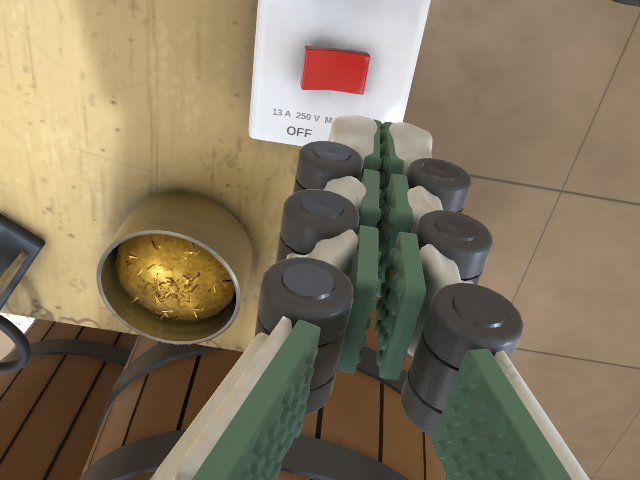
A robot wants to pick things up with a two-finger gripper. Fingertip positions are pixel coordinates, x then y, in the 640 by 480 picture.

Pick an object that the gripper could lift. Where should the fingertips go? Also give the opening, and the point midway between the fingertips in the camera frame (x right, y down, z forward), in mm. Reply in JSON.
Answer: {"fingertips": [[97, 218], [267, 290]], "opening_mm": 86, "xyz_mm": [-64, 8, 280]}

